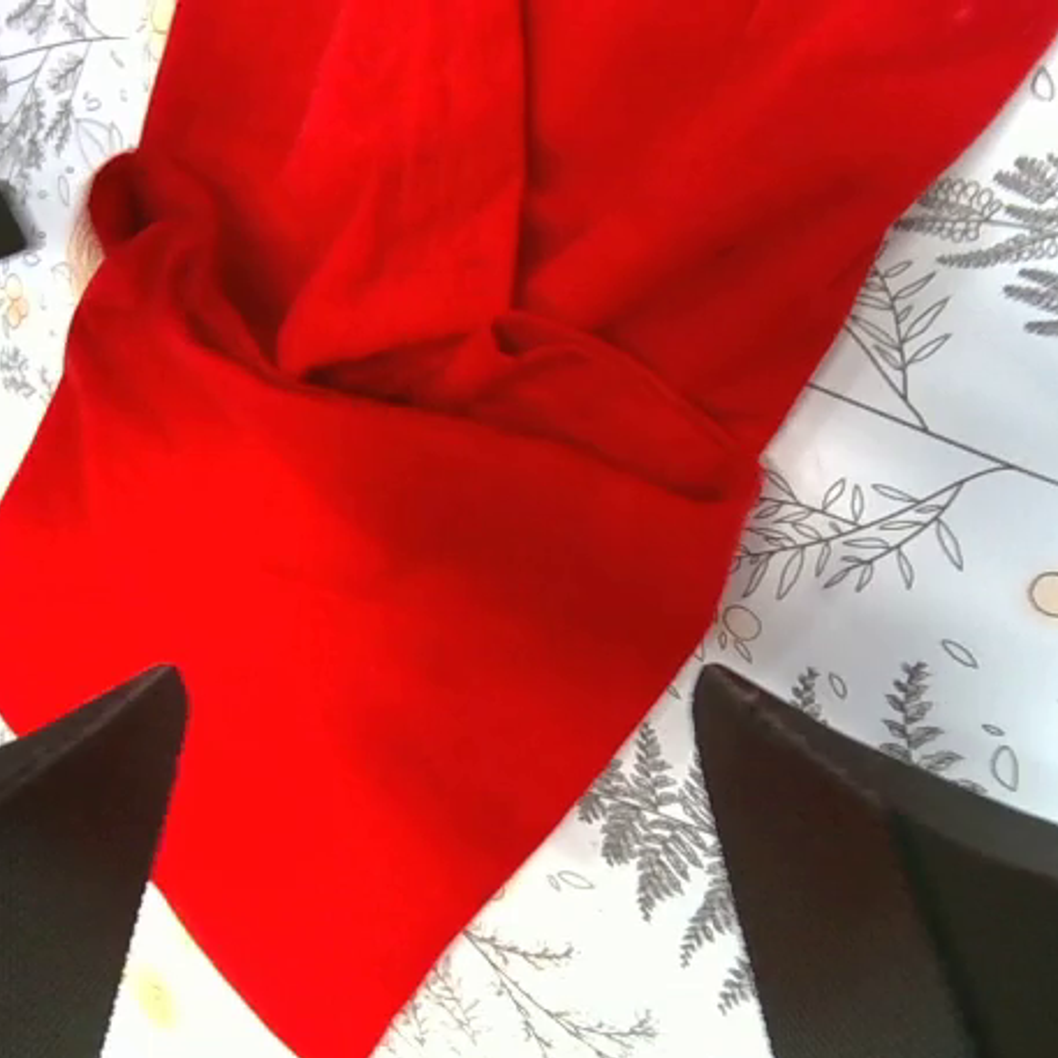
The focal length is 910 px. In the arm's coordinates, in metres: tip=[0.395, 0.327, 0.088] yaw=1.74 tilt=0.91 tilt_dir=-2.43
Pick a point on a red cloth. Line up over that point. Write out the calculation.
Red cloth: pixel (468, 295)
Going straight down, the gripper lands at: (592, 624)
Offset right in the image ≈ -0.020 m
Offset up in the image ≈ 0.068 m
Image right, in the arm's axes = (cos(yaw), sin(yaw)) = (cos(1.74), sin(1.74)) = (-0.168, 0.986)
Image up, in the arm's axes = (-sin(yaw), cos(yaw)) = (-0.986, -0.168)
Move = offset right · image right + offset up · image up = -0.020 · (-0.168, 0.986) + 0.068 · (-0.986, -0.168) = (-0.064, -0.031) m
Target = tip + move = (0.395, 0.327) + (-0.064, -0.031) = (0.331, 0.296) m
Distance to move = √((-0.064)² + (-0.031)²) = 0.071 m
Lined up before the move (within 0.02 m)? 0.071 ≥ 0.02, so no
